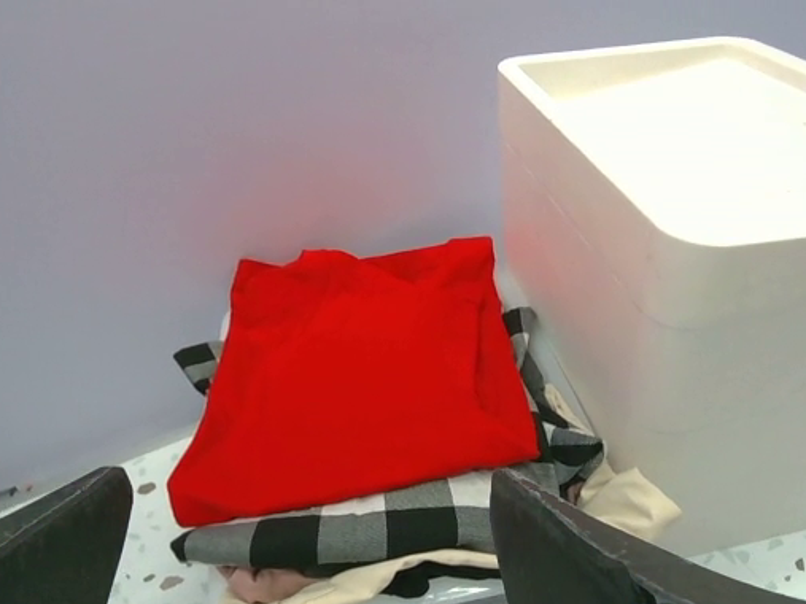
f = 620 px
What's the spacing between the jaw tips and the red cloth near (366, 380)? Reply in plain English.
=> 33.1 centimetres, roughly.
